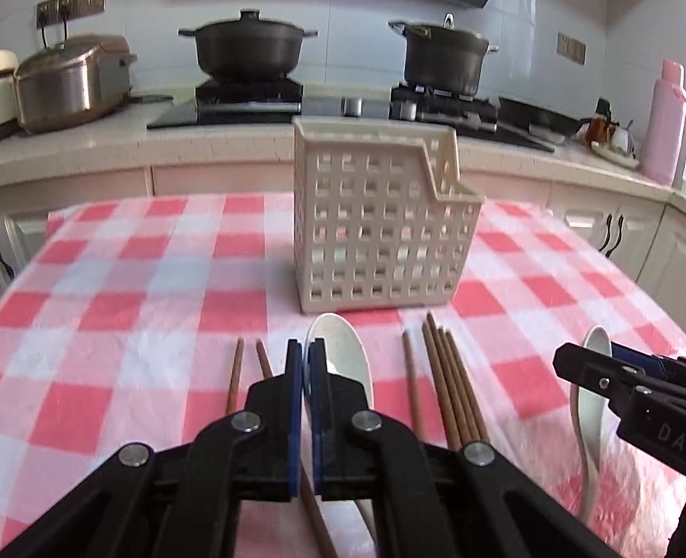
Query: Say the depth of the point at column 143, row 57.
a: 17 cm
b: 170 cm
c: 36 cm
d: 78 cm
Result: d
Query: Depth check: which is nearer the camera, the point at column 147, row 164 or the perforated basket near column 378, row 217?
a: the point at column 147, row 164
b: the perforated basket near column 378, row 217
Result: b
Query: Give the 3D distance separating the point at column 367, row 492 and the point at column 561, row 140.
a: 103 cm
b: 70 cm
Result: a
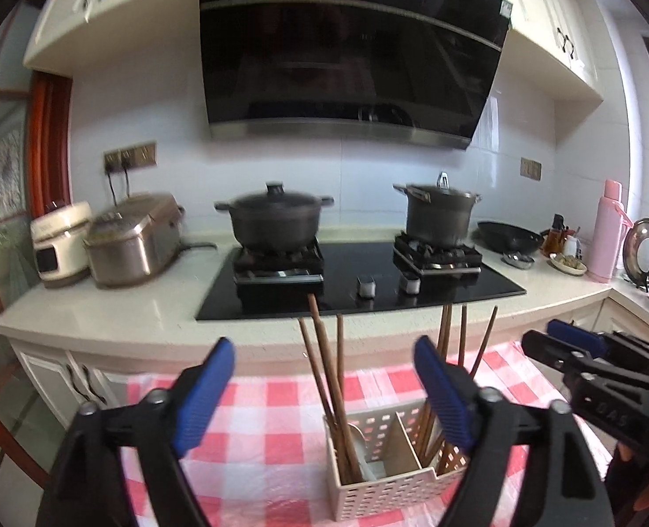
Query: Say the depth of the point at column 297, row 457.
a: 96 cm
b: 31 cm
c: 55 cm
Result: b
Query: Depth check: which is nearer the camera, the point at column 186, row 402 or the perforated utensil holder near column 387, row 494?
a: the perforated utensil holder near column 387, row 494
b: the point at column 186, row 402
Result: b
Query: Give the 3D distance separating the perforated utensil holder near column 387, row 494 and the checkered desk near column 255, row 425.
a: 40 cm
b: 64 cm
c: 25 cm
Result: c
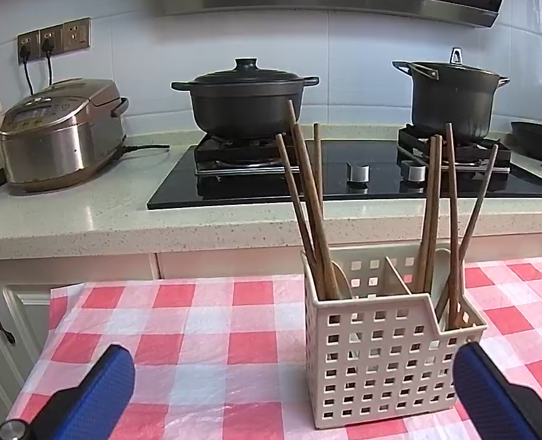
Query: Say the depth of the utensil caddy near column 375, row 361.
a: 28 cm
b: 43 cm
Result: a
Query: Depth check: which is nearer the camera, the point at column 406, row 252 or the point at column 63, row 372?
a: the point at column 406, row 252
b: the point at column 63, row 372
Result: a
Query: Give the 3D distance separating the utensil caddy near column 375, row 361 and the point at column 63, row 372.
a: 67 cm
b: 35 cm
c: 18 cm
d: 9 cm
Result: b
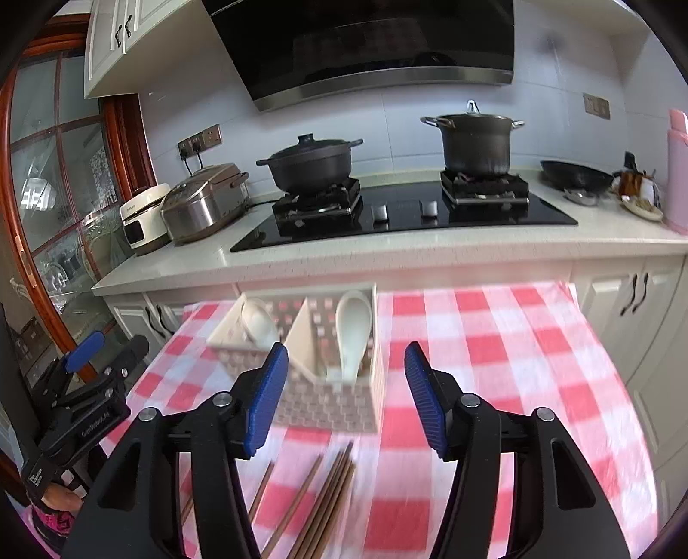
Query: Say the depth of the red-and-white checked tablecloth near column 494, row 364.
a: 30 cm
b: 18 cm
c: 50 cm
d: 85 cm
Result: a
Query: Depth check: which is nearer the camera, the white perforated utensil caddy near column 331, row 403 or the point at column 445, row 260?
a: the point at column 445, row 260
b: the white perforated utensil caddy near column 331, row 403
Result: b
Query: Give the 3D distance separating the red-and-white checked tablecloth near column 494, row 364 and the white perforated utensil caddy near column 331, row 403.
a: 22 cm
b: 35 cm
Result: a
